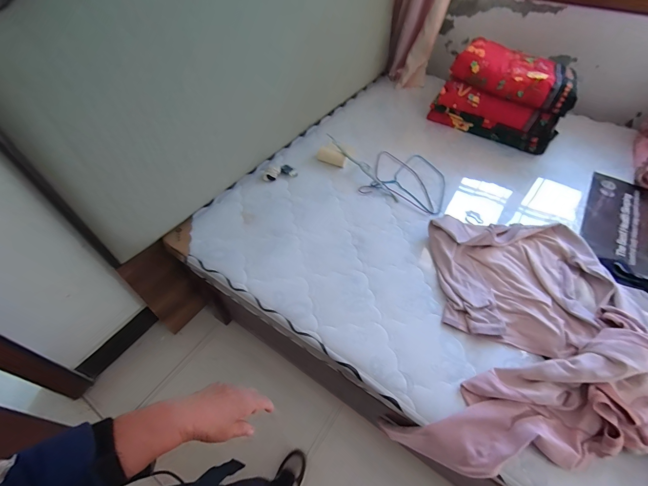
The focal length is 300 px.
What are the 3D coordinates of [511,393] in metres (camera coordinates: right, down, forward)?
(0.414, 0.333, 0.668)

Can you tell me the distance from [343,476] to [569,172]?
1.432m

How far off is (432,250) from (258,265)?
55.1 cm

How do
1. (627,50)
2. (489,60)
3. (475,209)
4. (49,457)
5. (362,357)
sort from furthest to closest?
(627,50) > (489,60) > (475,209) > (362,357) > (49,457)

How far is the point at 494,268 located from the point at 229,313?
1.008 m

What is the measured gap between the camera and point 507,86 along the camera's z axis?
1242mm

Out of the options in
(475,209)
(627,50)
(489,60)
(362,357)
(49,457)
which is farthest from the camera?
(627,50)

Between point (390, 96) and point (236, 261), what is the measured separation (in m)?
1.290

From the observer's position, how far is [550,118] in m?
1.204

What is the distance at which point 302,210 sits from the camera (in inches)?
43.54

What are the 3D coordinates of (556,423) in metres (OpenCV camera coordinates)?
(0.498, 0.386, 0.648)

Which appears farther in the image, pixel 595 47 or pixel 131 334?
pixel 595 47

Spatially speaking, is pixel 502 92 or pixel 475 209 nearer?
pixel 475 209

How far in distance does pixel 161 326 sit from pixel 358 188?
0.979 metres

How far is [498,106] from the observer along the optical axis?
129.1 centimetres

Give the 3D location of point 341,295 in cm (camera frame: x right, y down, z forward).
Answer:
(5.1, 15.5, 88.5)

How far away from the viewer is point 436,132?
1446mm

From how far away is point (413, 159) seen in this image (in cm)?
131.3

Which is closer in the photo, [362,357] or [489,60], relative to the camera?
[362,357]

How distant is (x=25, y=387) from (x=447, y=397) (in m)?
1.261

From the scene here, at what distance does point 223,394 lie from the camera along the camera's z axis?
38.9 cm

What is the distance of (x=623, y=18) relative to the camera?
133.8 centimetres

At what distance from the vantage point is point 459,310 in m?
0.827
